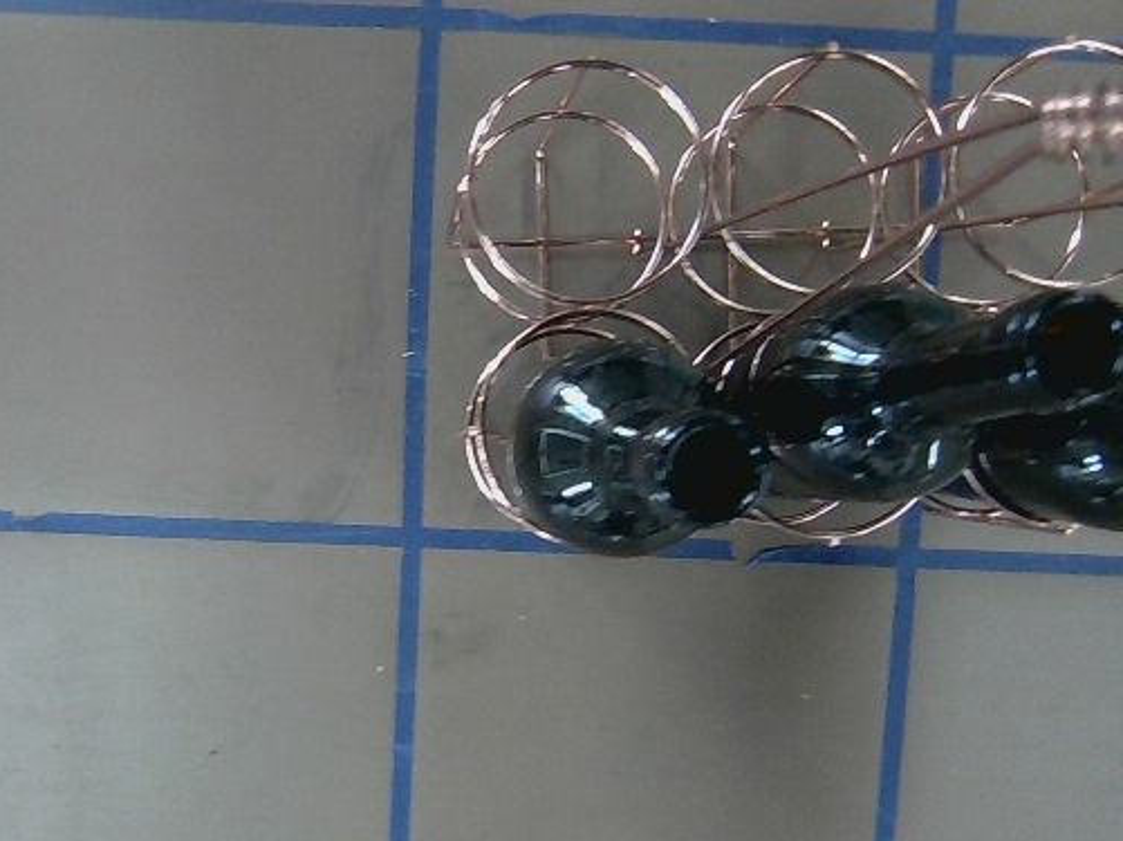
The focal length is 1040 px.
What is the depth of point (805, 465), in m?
0.35
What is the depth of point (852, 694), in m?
0.50
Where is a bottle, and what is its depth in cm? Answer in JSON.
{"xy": [678, 465], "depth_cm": 23.8}
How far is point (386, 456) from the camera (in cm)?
49.0
